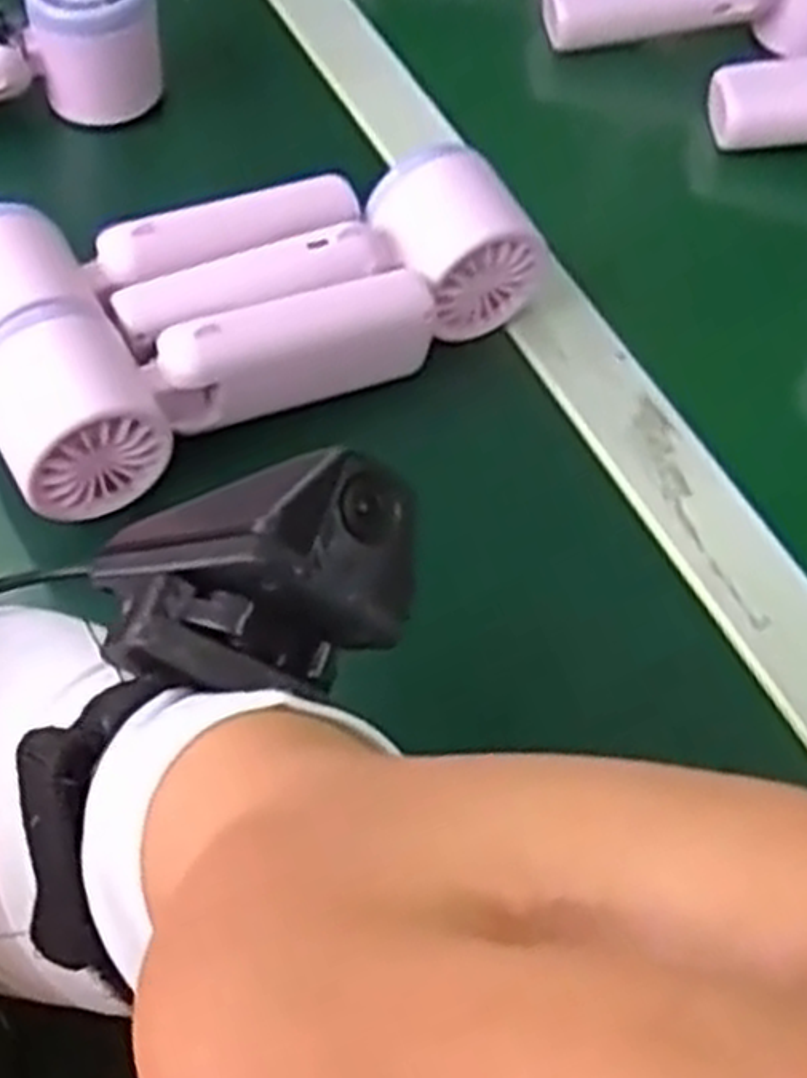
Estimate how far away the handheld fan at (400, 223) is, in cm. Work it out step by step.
Endpoints: (137, 346), (501, 180)
True span ~ 15.4 cm
Span in the image = sqrt((501 - 137)**2 + (346 - 180)**2) = 400 px
Focal length ~ 1220 px
Depth = focal length * true span / span in the image = 1220 * 15.4 / 400 = 47.0 cm
